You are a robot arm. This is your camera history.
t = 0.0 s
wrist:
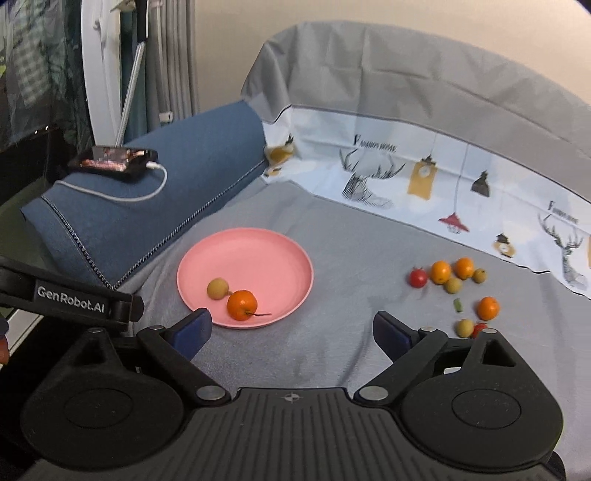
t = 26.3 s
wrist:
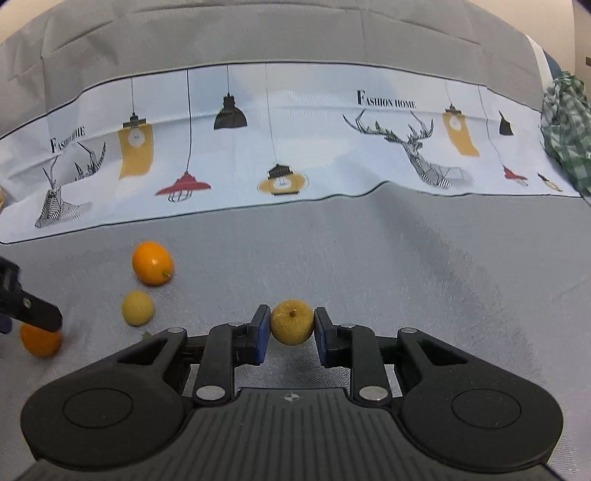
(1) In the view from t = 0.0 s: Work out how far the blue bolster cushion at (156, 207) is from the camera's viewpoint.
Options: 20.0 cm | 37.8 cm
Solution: 37.8 cm
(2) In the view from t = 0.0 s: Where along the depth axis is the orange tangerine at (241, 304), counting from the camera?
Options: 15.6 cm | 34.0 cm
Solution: 34.0 cm
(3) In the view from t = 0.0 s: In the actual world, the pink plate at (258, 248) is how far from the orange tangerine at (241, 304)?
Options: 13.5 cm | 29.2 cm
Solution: 13.5 cm
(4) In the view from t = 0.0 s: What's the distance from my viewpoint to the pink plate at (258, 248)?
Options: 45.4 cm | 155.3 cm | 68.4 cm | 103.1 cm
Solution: 45.4 cm
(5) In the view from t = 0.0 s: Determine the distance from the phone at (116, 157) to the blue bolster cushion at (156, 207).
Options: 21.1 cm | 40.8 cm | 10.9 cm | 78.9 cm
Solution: 10.9 cm
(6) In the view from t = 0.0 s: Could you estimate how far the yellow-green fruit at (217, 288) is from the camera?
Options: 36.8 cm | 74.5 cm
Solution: 36.8 cm
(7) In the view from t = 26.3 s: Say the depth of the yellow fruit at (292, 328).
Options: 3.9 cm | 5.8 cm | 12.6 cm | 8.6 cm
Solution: 12.6 cm
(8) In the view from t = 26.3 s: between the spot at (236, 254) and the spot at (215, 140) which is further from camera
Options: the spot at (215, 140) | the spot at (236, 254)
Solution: the spot at (215, 140)
